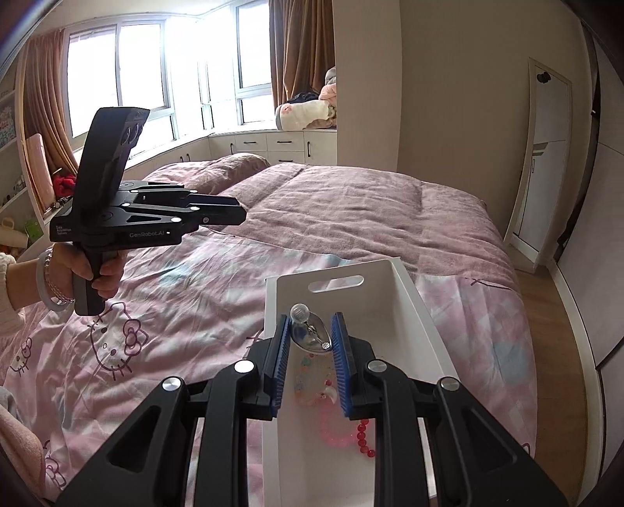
Tell me how far into the scene the tray at pixel (406, 296) sits, measured from the camera. Use metres. Roughly is fine.
0.27m
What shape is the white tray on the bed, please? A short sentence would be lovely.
The white tray is rectangular.
how about the spot at pixel (310, 335), is it farther than 0.054m from the camera
Yes
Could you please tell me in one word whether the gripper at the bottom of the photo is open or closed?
Open
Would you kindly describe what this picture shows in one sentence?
In a bright bedroom, a black gripper reaches over a white tray containing beaded jewellery on a pink bed, while a hand on the left holds another black gripper device.
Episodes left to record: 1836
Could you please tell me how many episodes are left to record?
1836 episodes
